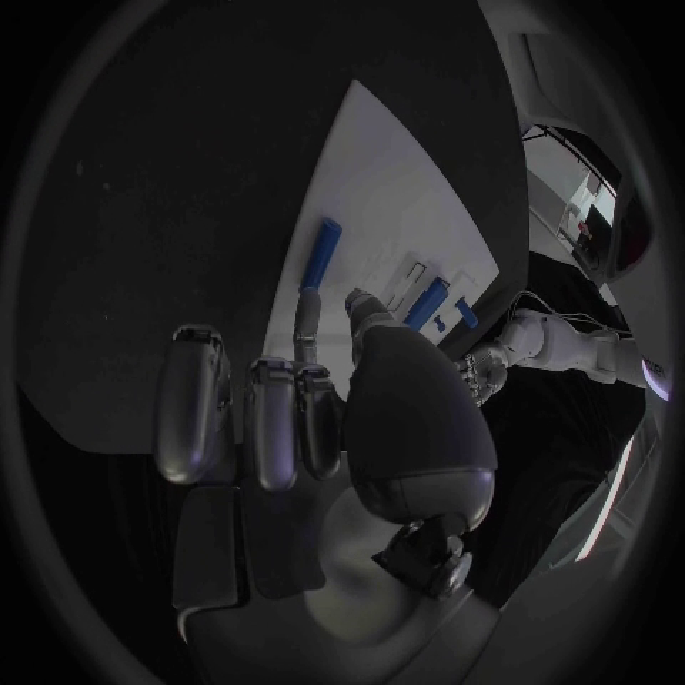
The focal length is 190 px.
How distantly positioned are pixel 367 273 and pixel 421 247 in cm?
6.4

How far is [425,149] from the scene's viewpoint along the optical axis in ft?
0.354

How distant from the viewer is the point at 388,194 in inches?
5.00

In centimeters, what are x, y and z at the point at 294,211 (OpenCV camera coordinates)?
(-2.9, -7.0, 11.6)

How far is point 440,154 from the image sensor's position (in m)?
0.114

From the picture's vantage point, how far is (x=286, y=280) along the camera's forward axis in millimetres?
148

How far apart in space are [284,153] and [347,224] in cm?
6.1

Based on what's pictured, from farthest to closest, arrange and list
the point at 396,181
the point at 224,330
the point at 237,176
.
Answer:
the point at 224,330
the point at 396,181
the point at 237,176

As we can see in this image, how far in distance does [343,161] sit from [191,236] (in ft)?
0.342

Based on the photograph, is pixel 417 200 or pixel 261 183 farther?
pixel 417 200

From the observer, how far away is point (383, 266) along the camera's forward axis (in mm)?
171

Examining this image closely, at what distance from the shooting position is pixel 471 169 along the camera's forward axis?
13.0 centimetres

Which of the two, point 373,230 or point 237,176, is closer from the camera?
point 237,176

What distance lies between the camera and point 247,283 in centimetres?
14.2

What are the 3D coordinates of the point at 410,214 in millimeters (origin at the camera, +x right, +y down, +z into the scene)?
(63, -88, 147)

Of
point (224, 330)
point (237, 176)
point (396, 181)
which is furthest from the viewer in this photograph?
point (224, 330)

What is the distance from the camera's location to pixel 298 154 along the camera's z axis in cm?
9.1

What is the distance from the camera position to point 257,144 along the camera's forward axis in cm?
7.9

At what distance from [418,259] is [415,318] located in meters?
0.057

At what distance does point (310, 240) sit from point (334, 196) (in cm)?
3.1

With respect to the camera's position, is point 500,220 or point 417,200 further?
point 500,220

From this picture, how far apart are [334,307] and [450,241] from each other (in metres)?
0.145

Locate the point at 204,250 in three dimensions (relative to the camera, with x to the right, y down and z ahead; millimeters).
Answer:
(-90, -50, 107)
